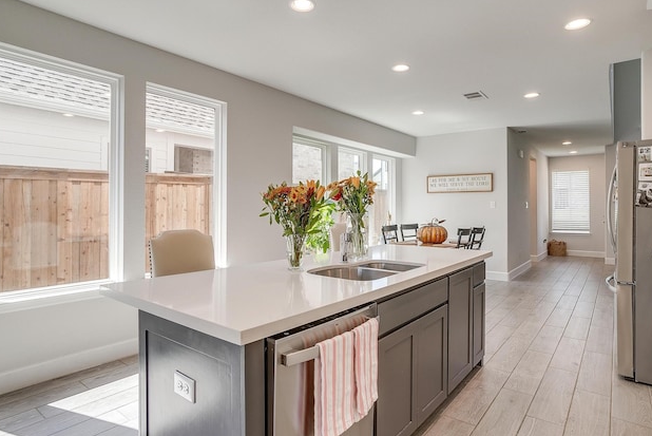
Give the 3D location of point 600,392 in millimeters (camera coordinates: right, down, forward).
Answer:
(1783, 1129, 2504)

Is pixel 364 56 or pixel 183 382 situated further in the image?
pixel 364 56

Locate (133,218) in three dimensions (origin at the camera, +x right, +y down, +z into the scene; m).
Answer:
(-1.57, 0.00, 3.13)

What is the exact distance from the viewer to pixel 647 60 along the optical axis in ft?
10.7

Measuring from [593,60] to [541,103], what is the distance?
1.51m

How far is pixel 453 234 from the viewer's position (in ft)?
22.7

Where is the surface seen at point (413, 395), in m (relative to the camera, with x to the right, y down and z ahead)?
(0.42, 0.85, 1.86)

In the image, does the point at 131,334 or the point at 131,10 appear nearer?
the point at 131,10

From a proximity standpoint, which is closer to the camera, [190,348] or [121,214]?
[190,348]

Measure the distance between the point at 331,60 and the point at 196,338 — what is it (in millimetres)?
2949

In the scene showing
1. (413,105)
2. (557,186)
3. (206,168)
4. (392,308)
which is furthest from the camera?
(557,186)

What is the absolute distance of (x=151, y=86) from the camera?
10.8ft

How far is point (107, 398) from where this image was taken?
2.43 meters

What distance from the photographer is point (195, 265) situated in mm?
2367

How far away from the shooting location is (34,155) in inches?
108

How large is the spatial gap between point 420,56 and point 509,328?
8.91 ft

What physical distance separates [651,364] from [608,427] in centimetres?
80

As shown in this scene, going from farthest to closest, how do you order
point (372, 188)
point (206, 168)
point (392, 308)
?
point (206, 168) > point (372, 188) > point (392, 308)

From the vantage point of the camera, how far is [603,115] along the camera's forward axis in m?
5.54

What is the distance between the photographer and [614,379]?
2.68 meters

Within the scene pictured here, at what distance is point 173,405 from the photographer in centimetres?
136

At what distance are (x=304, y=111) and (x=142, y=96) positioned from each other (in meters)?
2.04

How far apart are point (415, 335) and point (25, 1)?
320cm
